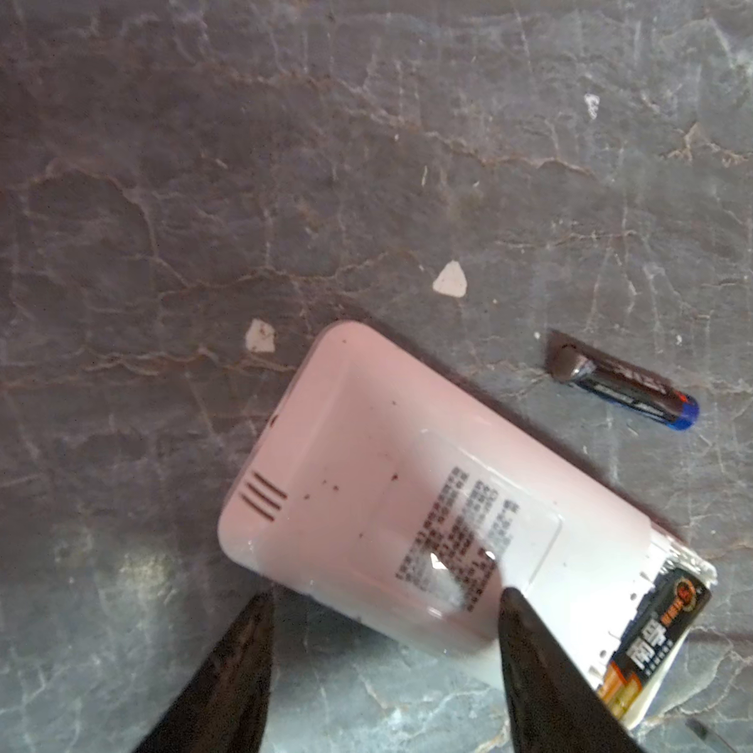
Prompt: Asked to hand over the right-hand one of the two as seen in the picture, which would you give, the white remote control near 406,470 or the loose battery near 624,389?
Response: The loose battery

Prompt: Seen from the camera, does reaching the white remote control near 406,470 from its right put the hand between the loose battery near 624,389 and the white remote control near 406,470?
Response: Yes

